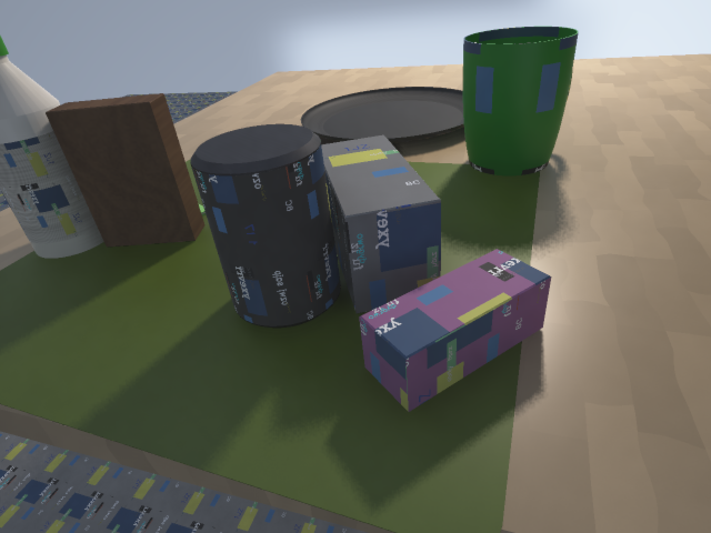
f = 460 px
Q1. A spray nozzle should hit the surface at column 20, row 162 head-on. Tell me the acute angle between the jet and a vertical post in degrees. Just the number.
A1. 90

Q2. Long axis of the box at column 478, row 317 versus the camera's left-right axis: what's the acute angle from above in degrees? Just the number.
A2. 33

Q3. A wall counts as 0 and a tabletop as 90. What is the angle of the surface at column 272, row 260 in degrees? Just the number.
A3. 0

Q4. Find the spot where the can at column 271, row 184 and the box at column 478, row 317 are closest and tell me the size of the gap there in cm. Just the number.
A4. 5.3

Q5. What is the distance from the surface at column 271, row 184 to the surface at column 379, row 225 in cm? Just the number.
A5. 6.6

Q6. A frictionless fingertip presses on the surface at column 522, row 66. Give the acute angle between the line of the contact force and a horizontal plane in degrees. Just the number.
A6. 0

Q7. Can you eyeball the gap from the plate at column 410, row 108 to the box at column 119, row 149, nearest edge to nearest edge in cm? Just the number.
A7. 20.5

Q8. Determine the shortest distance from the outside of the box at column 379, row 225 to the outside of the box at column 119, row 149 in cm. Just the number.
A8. 11.4

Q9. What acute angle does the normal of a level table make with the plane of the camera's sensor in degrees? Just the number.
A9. 33

